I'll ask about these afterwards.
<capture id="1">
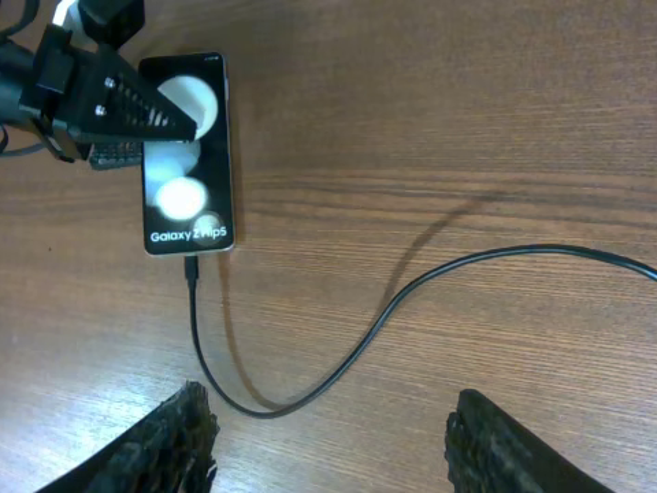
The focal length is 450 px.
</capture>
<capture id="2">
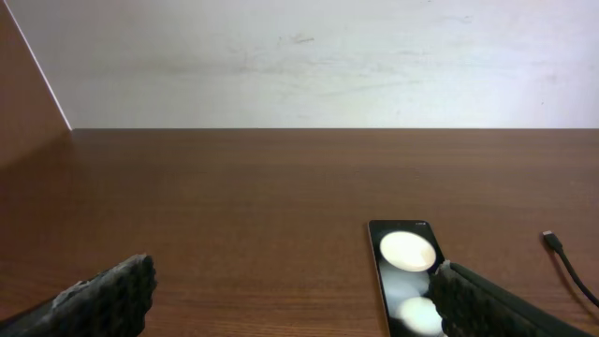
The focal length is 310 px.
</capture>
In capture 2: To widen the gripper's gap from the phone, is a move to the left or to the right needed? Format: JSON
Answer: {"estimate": "left"}
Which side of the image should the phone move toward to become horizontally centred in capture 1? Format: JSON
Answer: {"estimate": "right"}
